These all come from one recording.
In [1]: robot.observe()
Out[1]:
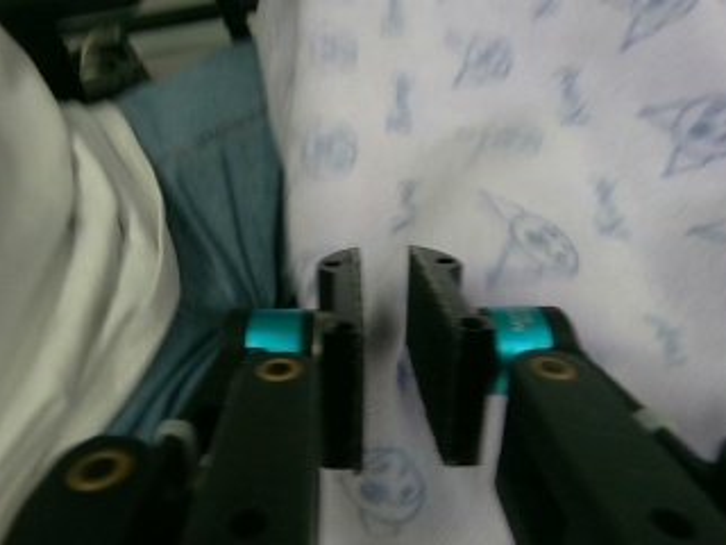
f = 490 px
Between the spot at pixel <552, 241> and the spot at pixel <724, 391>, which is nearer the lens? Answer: When the spot at pixel <724, 391> and the spot at pixel <552, 241> are compared by distance to the camera, the closer is the spot at pixel <724, 391>.
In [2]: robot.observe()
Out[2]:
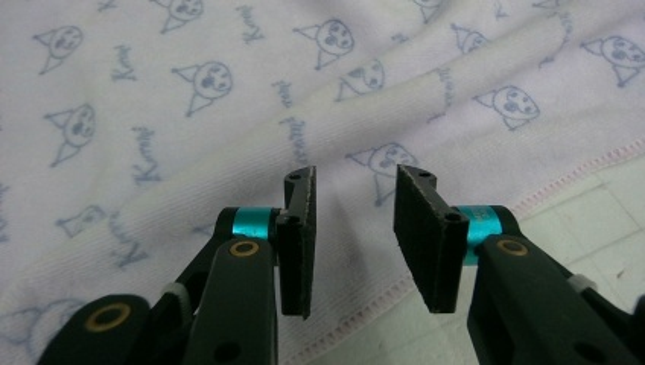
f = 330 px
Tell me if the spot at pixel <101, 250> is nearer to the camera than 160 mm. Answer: Yes.
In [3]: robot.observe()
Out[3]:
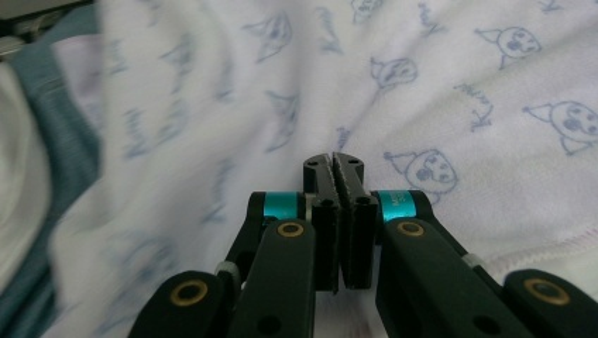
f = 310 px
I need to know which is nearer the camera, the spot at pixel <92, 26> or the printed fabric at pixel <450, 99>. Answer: Of the spot at pixel <92, 26> and the printed fabric at pixel <450, 99>, the lower depth value goes to the printed fabric at pixel <450, 99>.
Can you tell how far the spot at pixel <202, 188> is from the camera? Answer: The range from the camera to the spot at pixel <202, 188> is 142 mm.
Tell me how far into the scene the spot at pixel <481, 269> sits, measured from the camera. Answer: Measured from the camera, the spot at pixel <481, 269> is 66 mm away.
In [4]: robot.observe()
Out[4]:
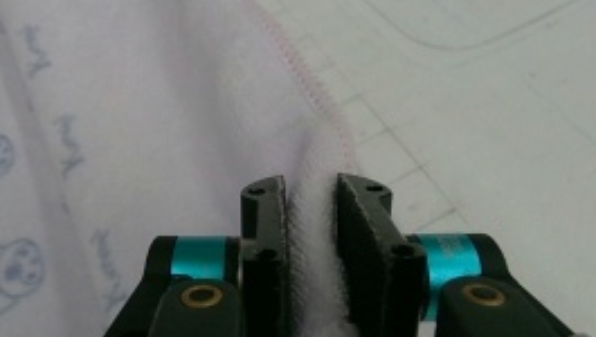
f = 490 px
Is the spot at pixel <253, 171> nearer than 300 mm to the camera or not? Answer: Yes.
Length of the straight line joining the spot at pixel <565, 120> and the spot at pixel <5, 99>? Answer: The segment joining the spot at pixel <565, 120> and the spot at pixel <5, 99> has a length of 222 mm.
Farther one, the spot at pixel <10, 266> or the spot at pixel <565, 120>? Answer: Of the spot at pixel <10, 266> and the spot at pixel <565, 120>, the one farther from the camera is the spot at pixel <565, 120>.
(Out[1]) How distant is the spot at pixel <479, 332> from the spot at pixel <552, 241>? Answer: The distance from the spot at pixel <552, 241> to the spot at pixel <479, 332> is 95 mm.
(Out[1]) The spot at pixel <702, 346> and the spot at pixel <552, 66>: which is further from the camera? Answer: Given the spot at pixel <702, 346> and the spot at pixel <552, 66>, the farther one from the lens is the spot at pixel <552, 66>.
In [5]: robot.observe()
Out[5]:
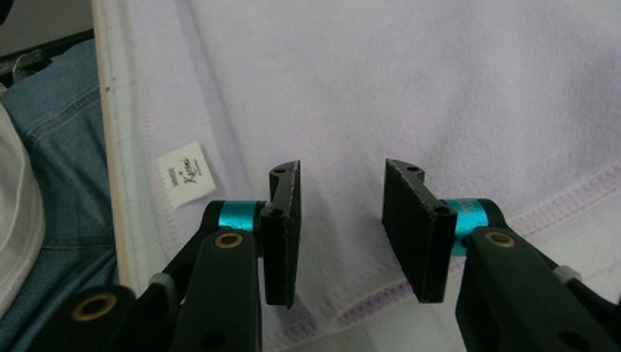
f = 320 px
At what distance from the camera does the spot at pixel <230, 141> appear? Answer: The distance between the lens and the spot at pixel <230, 141> is 158 mm.
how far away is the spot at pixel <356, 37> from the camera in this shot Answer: The distance from the camera to the spot at pixel <356, 37> is 179 mm.
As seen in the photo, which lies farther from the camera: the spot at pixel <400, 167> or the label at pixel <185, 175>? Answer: Of the pair the spot at pixel <400, 167> and the label at pixel <185, 175>, the one farther out is the label at pixel <185, 175>.
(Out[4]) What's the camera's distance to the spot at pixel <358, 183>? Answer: The spot at pixel <358, 183> is at a depth of 109 mm.
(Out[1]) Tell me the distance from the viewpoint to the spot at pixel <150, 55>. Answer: From the lens, the spot at pixel <150, 55> is about 1228 mm away.
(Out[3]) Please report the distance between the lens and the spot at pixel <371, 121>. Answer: Seen from the camera, the spot at pixel <371, 121> lies at a depth of 143 mm.
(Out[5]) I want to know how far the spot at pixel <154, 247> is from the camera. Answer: The camera's distance to the spot at pixel <154, 247> comes out to 129 mm.
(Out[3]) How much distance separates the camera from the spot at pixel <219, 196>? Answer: The camera sees the spot at pixel <219, 196> at a depth of 142 mm.
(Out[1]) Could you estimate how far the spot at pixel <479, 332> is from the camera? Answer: Along the camera's viewing axis, the spot at pixel <479, 332> is 80 mm out.
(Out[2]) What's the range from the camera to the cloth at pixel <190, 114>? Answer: The cloth at pixel <190, 114> sits 143 mm from the camera.
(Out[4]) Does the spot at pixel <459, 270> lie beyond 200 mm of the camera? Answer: No.
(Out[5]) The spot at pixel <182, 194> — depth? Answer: The z-distance from the camera to the spot at pixel <182, 194> is 145 mm.
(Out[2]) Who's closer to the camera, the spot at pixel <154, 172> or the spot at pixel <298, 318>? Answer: Between the spot at pixel <154, 172> and the spot at pixel <298, 318>, the one closer to the camera is the spot at pixel <298, 318>.
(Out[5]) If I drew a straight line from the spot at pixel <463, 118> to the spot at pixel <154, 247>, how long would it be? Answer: Measured point to point, the spot at pixel <463, 118> and the spot at pixel <154, 247> are 151 mm apart.
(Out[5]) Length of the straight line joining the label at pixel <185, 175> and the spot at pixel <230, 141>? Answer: The Euclidean distance from the label at pixel <185, 175> to the spot at pixel <230, 141> measures 27 mm.
